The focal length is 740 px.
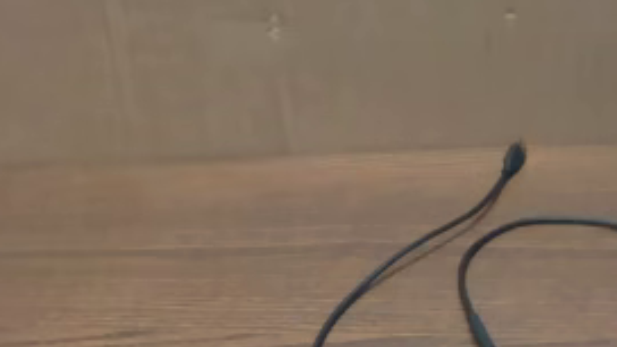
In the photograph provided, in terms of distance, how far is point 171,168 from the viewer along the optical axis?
26.12 inches

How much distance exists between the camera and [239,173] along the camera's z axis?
0.633m

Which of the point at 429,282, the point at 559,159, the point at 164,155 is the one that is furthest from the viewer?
the point at 164,155

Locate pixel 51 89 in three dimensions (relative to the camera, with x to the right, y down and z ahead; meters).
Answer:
(-0.239, -0.078, 0.685)

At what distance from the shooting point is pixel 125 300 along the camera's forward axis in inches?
18.71

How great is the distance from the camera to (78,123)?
0.694 meters

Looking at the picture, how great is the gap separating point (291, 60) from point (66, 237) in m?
0.232

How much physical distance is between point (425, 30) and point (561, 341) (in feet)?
0.958

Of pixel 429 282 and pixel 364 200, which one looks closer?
pixel 429 282

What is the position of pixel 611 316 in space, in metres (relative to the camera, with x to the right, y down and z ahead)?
(0.164, 0.078, 0.397)

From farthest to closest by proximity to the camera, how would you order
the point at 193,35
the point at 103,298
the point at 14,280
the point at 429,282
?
the point at 193,35
the point at 14,280
the point at 103,298
the point at 429,282

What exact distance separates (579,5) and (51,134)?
484mm

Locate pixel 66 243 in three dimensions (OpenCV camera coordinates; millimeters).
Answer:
(-183, 53, 559)

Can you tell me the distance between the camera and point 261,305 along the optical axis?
452 millimetres

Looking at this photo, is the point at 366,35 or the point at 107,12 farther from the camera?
the point at 107,12

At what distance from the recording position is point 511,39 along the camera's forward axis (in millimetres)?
580

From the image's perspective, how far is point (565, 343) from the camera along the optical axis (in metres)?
0.383

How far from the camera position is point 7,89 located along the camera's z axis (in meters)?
0.695

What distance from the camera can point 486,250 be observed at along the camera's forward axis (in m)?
0.473

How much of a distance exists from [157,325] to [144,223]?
0.459 feet

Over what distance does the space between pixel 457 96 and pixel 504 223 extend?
14.5cm

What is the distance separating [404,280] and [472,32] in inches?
9.07

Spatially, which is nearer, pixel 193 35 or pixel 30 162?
pixel 193 35
